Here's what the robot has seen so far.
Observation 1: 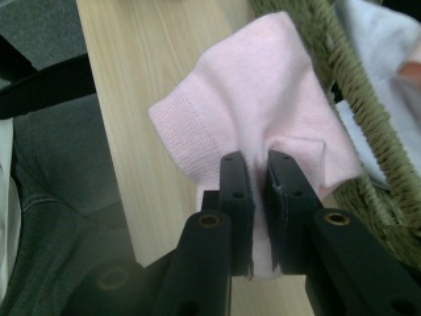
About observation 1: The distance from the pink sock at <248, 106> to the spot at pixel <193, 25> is 19.9 cm.
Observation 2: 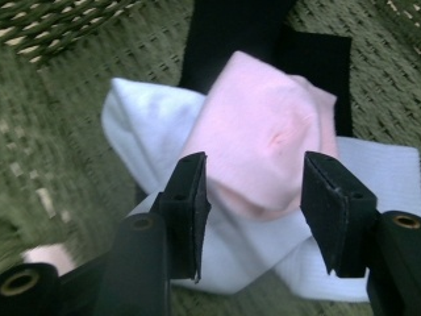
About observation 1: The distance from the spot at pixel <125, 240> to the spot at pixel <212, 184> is 27.0 cm.
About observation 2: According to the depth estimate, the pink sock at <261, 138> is 14.2 cm from the camera.
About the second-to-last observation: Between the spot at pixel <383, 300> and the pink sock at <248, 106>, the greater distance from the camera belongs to the pink sock at <248, 106>.
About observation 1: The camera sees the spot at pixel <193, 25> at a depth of 27.9 cm.
